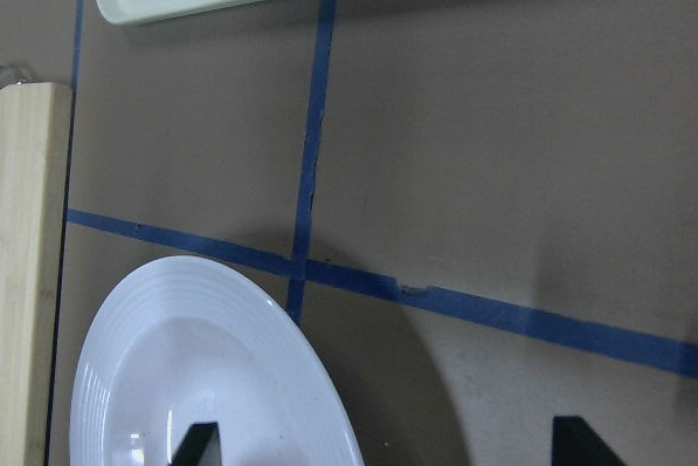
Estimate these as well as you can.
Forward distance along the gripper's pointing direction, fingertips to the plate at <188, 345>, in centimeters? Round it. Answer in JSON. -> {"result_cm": 11}
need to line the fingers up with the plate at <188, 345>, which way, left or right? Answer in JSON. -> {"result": "left"}
